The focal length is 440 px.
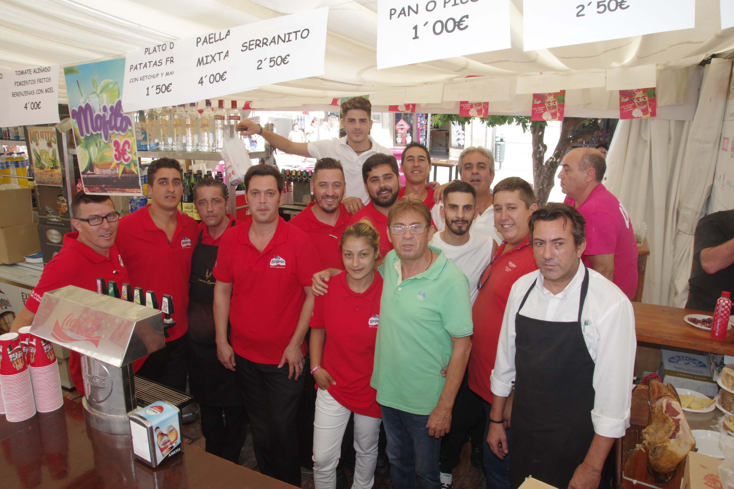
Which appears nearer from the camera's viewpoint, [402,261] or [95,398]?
[95,398]

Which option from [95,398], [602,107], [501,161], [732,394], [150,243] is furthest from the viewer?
[501,161]

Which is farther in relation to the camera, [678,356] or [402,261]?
[678,356]

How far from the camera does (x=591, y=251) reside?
9.07 ft

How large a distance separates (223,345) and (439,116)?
15.8 ft

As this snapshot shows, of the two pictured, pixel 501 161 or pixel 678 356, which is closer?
pixel 678 356

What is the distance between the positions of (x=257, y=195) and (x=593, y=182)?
7.25 feet

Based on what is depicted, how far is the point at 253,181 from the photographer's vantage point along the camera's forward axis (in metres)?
2.50

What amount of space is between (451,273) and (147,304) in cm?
128

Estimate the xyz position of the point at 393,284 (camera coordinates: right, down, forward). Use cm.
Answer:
(13, 19, 212)

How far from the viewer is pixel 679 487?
65.9 inches

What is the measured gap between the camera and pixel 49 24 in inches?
81.1

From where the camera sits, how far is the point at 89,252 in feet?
7.72

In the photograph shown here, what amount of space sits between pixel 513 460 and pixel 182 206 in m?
2.99

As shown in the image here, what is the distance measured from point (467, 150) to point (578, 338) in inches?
72.8

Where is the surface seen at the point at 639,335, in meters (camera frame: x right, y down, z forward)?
(1.49, 0.50, 2.42)

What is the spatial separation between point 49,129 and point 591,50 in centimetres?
420

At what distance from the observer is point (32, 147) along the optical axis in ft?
13.1

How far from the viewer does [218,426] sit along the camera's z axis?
2906 millimetres

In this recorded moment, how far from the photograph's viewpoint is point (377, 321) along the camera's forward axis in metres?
2.20

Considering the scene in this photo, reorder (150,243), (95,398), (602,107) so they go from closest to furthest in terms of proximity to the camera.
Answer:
(95,398), (150,243), (602,107)

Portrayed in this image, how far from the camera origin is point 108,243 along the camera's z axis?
2.44 meters

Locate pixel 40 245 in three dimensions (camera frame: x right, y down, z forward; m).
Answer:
(-3.13, 0.01, 4.24)
